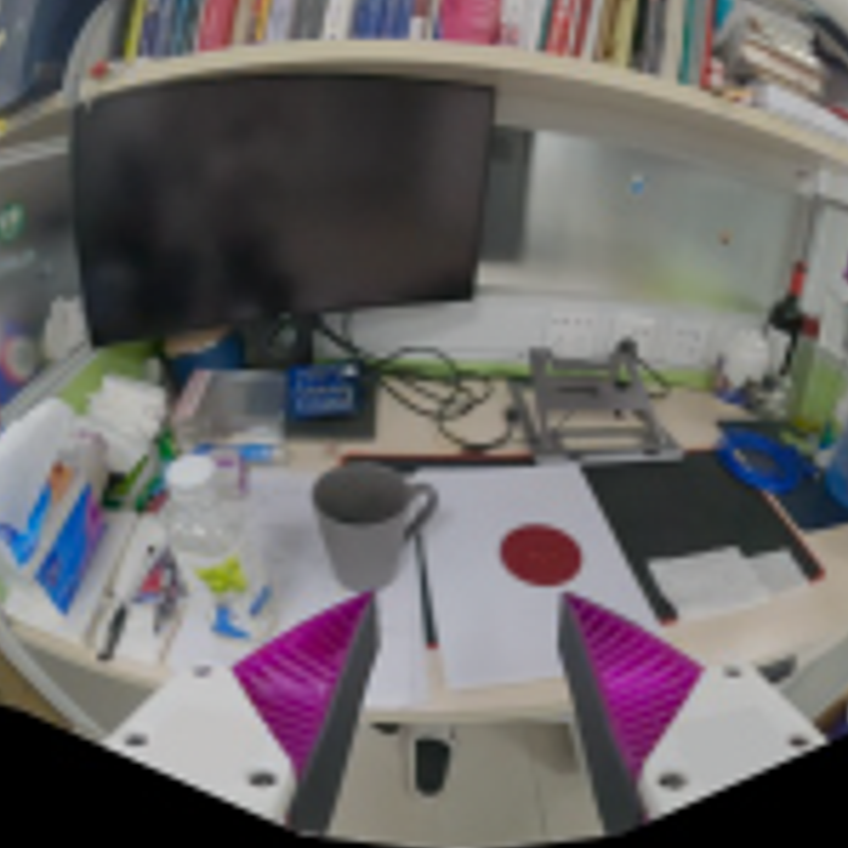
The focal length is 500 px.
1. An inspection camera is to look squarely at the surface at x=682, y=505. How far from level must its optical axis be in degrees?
About 90°
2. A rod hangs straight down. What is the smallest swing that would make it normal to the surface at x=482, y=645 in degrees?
About 1°
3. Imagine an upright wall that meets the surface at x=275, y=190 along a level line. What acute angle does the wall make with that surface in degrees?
About 3°
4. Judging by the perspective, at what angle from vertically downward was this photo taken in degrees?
About 58°
